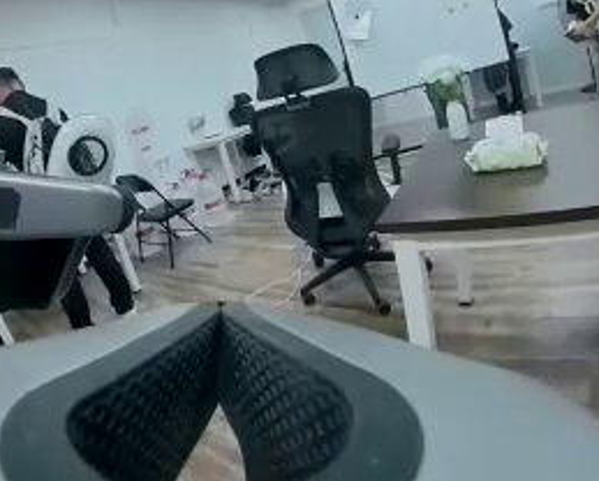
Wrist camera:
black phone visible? no
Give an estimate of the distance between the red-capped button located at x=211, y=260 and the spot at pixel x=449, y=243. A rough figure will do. I can't find the red-capped button in this picture.
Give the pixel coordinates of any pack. x=503, y=153
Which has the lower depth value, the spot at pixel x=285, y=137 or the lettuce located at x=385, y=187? I can't tell, because I don't see any lettuce.
